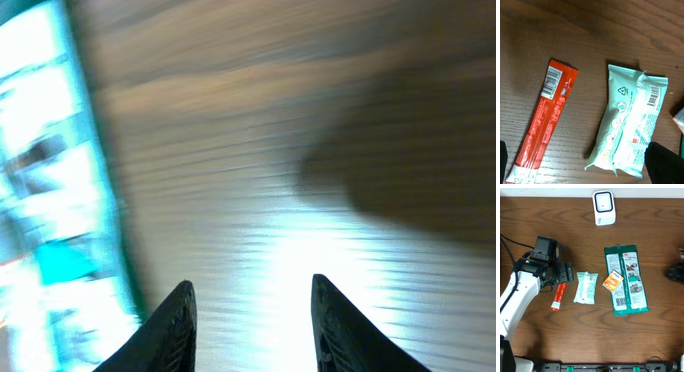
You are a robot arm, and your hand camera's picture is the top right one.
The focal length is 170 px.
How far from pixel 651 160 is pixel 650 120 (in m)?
0.12

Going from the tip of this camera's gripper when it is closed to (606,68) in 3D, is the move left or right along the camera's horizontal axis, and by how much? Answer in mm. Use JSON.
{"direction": "right", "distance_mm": 28}

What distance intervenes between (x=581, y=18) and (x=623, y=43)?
0.06 m

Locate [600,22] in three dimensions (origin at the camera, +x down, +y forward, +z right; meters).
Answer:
(-0.079, 0.191, 0.010)

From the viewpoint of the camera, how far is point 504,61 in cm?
16.4

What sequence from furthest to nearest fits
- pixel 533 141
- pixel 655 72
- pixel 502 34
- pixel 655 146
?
1. pixel 655 72
2. pixel 533 141
3. pixel 502 34
4. pixel 655 146

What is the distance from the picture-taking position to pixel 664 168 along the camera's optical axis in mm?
80

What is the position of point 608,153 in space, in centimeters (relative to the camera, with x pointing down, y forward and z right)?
(7.1, 19.5, 1.8)

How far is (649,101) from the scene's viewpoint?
201 millimetres

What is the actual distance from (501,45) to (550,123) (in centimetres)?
9.7

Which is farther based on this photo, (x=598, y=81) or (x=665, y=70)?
(x=665, y=70)

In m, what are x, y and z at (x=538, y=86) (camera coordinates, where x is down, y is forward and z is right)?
(-0.006, 0.179, -0.060)

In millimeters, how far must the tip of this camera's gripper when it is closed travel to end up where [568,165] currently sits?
128

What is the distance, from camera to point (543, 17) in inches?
6.68

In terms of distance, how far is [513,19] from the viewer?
0.529 ft

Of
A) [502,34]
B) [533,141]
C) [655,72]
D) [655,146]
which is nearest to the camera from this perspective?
[655,146]

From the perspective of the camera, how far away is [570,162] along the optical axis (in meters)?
0.21

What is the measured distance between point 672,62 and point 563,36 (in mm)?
147

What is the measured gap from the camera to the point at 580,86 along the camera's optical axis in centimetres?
19.5

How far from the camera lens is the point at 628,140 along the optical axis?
0.666ft

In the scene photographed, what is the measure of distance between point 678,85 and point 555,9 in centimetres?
18.6

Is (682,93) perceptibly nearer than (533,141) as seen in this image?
No

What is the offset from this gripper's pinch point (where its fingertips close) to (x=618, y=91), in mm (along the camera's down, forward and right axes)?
(-34, 90, 39)

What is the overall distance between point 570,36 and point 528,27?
0.05 metres

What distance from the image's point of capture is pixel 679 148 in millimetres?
259

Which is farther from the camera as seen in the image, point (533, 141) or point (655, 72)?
point (655, 72)

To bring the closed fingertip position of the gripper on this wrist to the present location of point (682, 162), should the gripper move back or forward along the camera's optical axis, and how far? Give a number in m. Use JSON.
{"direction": "back", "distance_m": 0.022}
